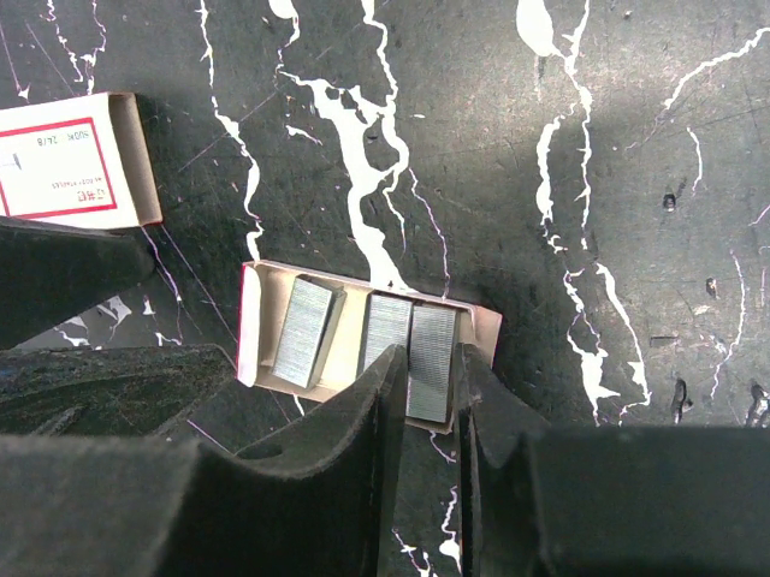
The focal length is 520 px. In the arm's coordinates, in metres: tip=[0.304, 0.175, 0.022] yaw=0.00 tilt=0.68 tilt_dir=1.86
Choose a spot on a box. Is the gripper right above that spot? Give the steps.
Box: at (45, 161)
Where the gripper would land: (429, 353)
Gap right in the picture ≈ -0.119 m
Gap up in the picture ≈ 0.054 m
Picture right, in the arm's axes = (cos(yaw), sin(yaw)) = (cos(0.00), sin(0.00)) = (1.000, 0.000)
Picture up, in the arm's axes = (-sin(yaw), cos(yaw)) = (0.000, 1.000)
Move = gap right × picture right + gap up × picture up = -0.119 × (1.000, 0.000) + 0.054 × (0.000, 1.000) = (-0.119, 0.054) m
Goal = tip + move = (0.304, 0.175) + (-0.119, 0.054) = (0.185, 0.229) m
Length of the move = √((-0.119)² + 0.054²) = 0.131 m
Lined up (within 0.02 m)? 0.131 ≥ 0.02, so no
